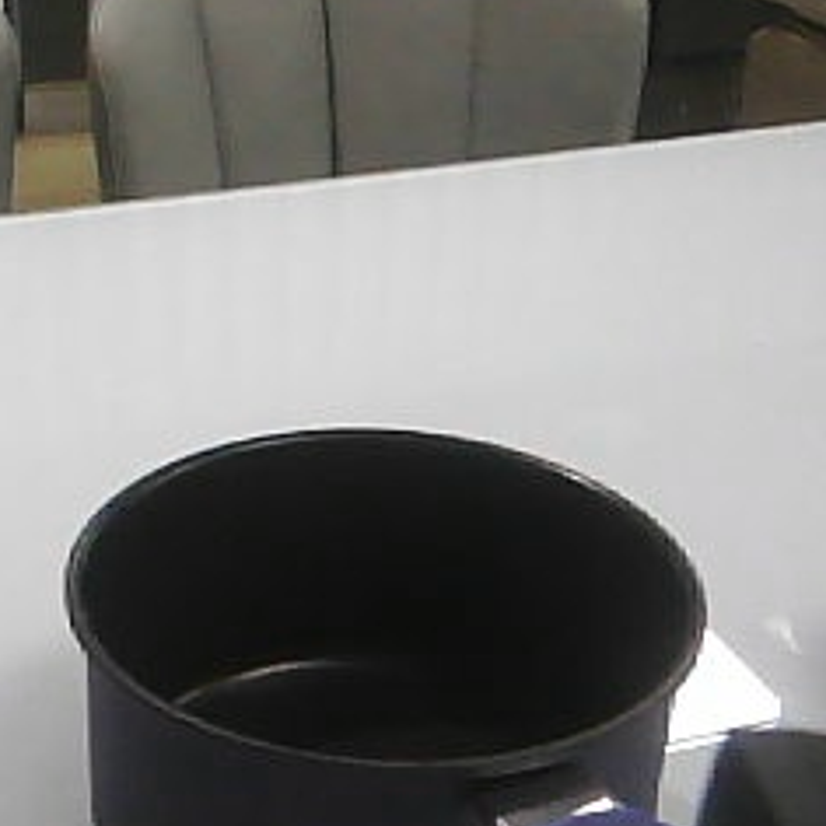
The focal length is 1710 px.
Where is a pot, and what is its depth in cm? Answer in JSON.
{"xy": [379, 652], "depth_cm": 55.1}
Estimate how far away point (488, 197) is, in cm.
98.1
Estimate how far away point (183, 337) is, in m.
0.811
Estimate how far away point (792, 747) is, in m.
0.104
